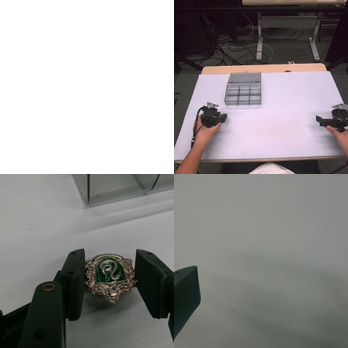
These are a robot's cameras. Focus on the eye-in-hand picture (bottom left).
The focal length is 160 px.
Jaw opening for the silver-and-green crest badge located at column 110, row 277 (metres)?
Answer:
about 0.029 metres
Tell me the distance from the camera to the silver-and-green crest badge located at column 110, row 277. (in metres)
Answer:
about 0.093 metres
